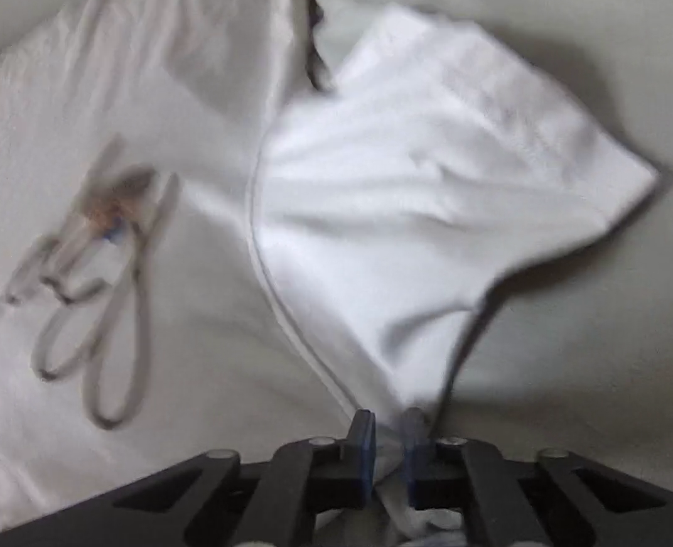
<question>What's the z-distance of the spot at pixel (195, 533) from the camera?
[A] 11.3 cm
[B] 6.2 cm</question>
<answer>B</answer>
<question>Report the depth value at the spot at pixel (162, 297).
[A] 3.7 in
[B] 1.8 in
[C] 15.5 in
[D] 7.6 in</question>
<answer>D</answer>
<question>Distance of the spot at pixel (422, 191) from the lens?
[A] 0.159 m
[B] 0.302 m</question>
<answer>A</answer>
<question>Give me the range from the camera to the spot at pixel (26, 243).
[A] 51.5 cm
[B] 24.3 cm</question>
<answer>B</answer>
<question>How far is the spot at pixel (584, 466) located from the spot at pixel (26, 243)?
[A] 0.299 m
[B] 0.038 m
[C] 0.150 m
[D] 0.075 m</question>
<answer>A</answer>
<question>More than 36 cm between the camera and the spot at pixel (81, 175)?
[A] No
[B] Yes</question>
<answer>A</answer>
